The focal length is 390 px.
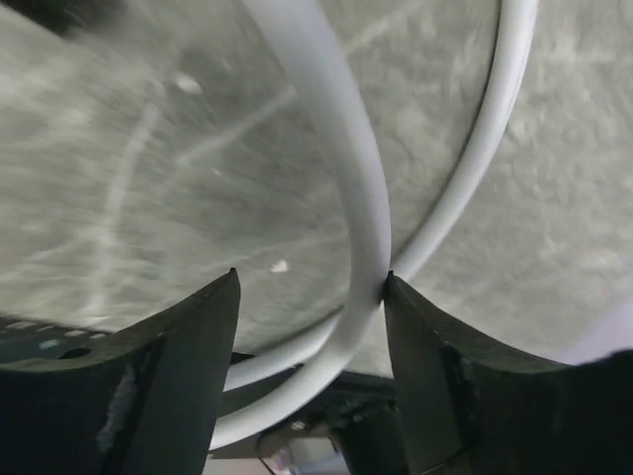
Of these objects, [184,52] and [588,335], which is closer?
[184,52]

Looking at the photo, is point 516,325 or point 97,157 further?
point 516,325

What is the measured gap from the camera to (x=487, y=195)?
0.778ft

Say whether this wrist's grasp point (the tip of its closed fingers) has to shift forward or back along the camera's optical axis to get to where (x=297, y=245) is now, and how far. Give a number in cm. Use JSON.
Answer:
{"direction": "forward", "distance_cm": 6.0}

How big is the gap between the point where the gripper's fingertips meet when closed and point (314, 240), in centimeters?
6.4

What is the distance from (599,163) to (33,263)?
0.328 metres

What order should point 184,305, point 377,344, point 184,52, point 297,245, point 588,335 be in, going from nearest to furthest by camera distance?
1. point 184,305
2. point 184,52
3. point 297,245
4. point 377,344
5. point 588,335

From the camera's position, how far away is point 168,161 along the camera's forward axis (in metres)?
0.156

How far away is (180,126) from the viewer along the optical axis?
0.490ft

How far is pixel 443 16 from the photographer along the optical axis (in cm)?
15.8

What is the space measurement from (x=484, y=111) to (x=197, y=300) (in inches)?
6.42

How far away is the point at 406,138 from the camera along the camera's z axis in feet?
0.622

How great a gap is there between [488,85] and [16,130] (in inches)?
7.70

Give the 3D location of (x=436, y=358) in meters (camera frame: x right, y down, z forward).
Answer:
(0.023, 0.025, 0.078)

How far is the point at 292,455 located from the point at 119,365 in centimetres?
36.2

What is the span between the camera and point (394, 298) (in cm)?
12.7

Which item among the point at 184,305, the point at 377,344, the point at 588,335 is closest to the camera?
the point at 184,305

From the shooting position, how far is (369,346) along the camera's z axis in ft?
0.994

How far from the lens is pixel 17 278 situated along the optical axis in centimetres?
16.5

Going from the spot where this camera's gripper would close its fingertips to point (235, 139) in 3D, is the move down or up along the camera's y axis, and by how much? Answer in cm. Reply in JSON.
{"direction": "up", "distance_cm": 5.8}

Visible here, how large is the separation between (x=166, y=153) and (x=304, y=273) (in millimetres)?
103

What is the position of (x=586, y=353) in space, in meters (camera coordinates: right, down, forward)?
(0.338, 0.152, 0.496)

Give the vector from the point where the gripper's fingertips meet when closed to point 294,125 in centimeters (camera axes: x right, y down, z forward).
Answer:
(-0.7, -6.5, 1.6)

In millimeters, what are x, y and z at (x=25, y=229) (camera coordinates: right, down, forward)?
(-119, -3, 153)

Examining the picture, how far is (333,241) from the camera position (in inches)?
8.55

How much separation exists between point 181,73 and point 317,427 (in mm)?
305

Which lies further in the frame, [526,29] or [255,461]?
[255,461]
